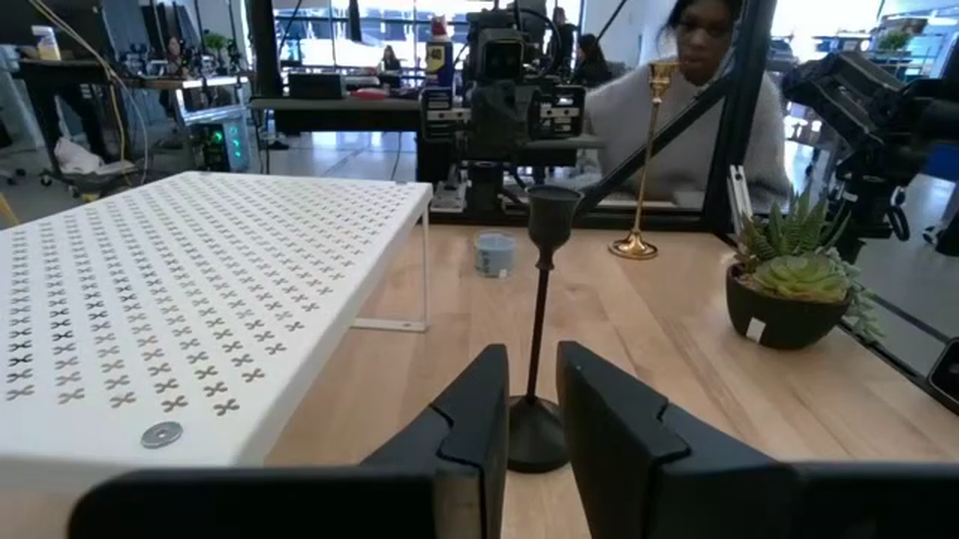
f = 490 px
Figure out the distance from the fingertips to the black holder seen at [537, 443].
215 millimeters
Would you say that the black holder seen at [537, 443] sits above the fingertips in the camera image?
no
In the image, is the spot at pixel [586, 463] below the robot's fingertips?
yes
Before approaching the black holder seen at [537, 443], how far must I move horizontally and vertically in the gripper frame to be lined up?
right 23 millimeters, then down 149 millimeters
